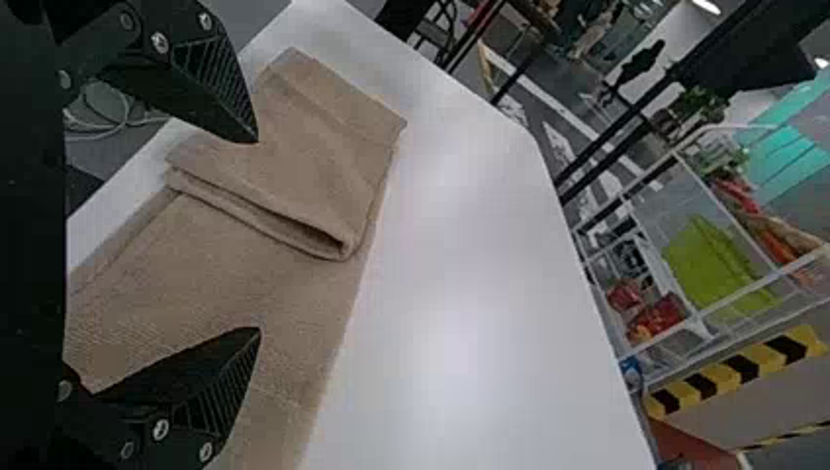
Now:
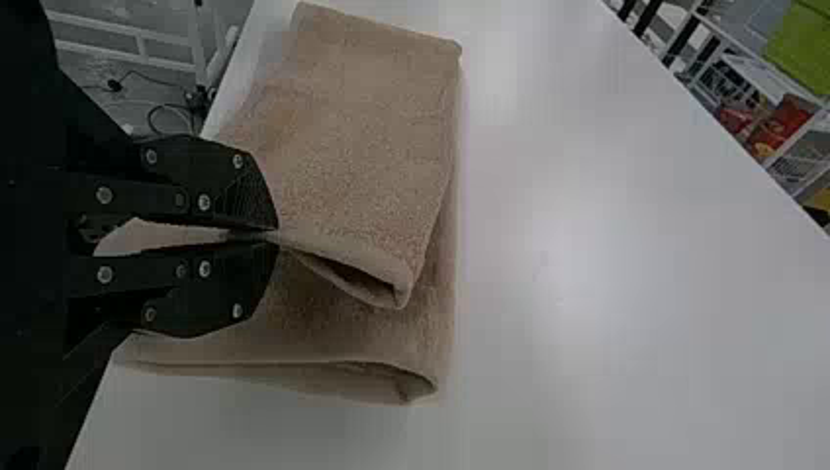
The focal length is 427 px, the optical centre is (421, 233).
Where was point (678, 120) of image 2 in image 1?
[570, 312]
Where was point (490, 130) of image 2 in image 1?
[399, 277]
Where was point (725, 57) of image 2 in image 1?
[636, 239]
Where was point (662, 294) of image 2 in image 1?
out of view
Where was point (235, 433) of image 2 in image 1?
out of view
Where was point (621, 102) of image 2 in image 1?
[528, 280]
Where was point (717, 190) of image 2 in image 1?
[580, 397]
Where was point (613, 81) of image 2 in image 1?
[529, 255]
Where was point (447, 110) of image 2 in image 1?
[363, 249]
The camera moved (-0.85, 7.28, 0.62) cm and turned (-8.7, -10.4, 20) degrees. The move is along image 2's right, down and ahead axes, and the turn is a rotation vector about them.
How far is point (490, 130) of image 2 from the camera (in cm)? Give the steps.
Same point in image 1: (399, 277)
Lens distortion: small
Without the rotation = (399, 277) rotated by (8.7, 10.4, -20) degrees = (481, 205)
Disparity in y = 205 - 130 = 75 px
Pixels from centre = 205 - 233 = -28 px
Depth = (focal length × move down - pixels from centre × move ahead) / disparity = (427 × 7.28 - (-28) × 0.62) / 75 = (3108.56 - (-17.36)) / 75 = 3125.92 / 75 = 41.7 cm
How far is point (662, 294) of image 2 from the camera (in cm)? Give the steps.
Same point in image 1: out of view, so can't triangulate
Estimated depth ≈ 31.8 cm
